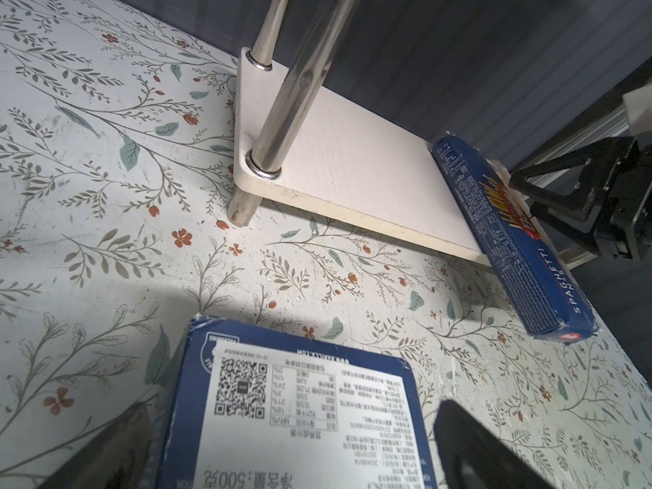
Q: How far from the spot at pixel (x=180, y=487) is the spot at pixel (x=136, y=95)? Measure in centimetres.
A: The vector from the spot at pixel (x=136, y=95) to the spot at pixel (x=180, y=487) has a length of 32.4 centimeters.
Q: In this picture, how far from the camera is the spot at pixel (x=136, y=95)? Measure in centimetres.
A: The spot at pixel (x=136, y=95) is at a depth of 28.2 centimeters.
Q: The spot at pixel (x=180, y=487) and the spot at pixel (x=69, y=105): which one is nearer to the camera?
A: The spot at pixel (x=180, y=487) and the spot at pixel (x=69, y=105) differ in depth, and the closer of them is the spot at pixel (x=180, y=487).
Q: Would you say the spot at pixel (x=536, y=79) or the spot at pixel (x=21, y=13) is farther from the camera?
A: When the spot at pixel (x=536, y=79) and the spot at pixel (x=21, y=13) are compared by camera distance, the farther is the spot at pixel (x=536, y=79).
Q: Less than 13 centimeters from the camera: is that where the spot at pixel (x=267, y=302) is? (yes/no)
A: No.
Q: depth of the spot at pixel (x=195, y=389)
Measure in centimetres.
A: As far as I can tell, the spot at pixel (x=195, y=389) is 11.3 centimeters from the camera.
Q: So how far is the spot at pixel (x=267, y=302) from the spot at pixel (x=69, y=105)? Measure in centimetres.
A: The 3D distance between the spot at pixel (x=267, y=302) and the spot at pixel (x=69, y=105) comes to 23.6 centimeters.
